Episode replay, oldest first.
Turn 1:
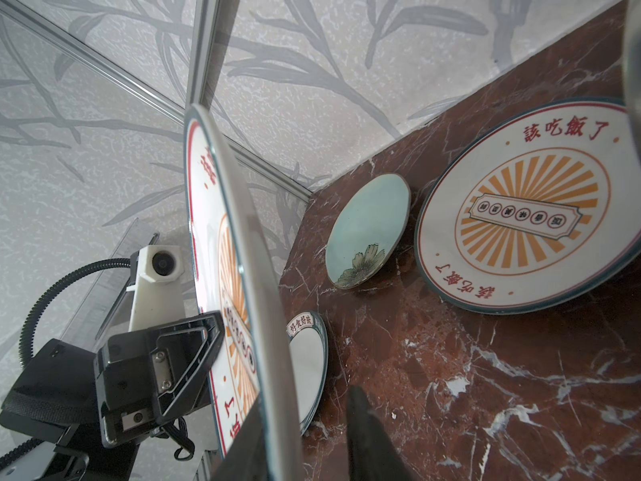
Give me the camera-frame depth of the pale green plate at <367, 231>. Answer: Somewhere near 0.469 m.
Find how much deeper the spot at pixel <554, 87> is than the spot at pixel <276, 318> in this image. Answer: Around 0.238 m, I think.
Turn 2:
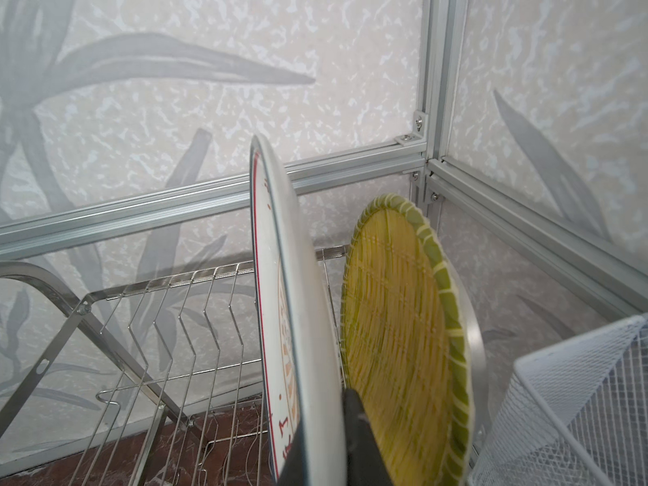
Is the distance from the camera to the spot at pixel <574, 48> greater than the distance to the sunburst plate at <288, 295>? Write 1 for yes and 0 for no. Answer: 1
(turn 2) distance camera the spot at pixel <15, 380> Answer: It's about 0.433 m away.
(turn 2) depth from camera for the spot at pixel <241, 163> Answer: Estimated at 0.341 m.
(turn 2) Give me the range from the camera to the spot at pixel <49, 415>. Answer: About 0.484 m.
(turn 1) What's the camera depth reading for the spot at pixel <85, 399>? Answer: The camera is 0.223 m from the spot at pixel <85, 399>.
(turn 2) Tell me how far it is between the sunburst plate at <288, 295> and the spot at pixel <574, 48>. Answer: Somewhere around 0.265 m.
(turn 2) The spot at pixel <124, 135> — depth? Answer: 0.299 m.
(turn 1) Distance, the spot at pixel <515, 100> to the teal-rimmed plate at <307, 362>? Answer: It's about 0.449 m.
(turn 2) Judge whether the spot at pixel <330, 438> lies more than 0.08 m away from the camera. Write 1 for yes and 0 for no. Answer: 0
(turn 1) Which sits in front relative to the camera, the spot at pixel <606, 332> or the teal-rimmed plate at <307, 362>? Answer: The spot at pixel <606, 332> is the nearer one.
